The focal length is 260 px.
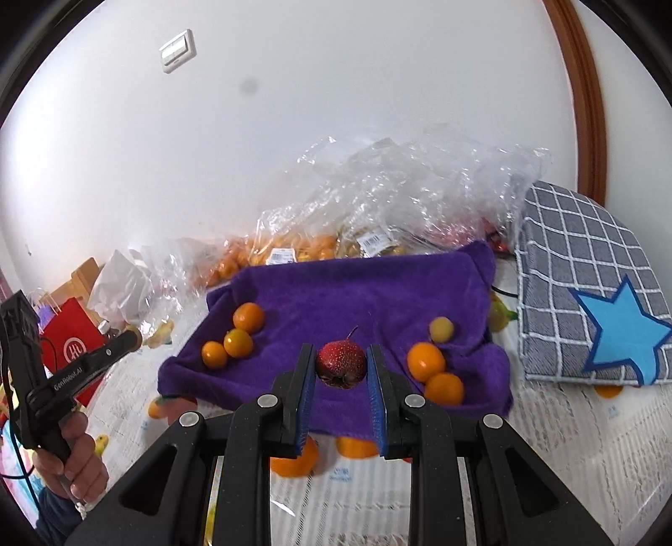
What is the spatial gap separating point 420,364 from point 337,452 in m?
0.100

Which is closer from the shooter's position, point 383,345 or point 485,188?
point 383,345

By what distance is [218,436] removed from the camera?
0.063m

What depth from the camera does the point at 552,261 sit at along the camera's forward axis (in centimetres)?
23.2

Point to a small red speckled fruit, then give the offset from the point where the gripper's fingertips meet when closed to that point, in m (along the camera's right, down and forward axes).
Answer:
[341,361], offset (-0.001, -0.003, -0.020)

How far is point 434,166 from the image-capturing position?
0.275 metres

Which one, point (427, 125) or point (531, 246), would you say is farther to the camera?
point (427, 125)

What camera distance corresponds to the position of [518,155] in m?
0.271

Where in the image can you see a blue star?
(587, 298)

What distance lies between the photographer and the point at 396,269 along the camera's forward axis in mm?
323

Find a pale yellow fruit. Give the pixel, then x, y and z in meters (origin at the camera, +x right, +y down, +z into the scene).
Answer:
(441,329), at (0.095, 0.041, 0.229)

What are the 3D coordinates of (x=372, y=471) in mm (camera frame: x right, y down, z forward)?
(24, 141, 158)

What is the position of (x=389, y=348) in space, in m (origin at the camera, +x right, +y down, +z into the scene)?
(0.048, 0.062, 0.248)

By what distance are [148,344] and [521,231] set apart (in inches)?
23.48

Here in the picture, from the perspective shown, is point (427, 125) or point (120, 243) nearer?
point (427, 125)

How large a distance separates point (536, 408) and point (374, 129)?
45.8 centimetres

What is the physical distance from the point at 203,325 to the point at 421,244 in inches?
12.30

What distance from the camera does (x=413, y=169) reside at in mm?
346

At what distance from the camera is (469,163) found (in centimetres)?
26.6

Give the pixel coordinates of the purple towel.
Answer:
(357, 294)

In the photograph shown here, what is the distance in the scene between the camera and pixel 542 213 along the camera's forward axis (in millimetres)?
269
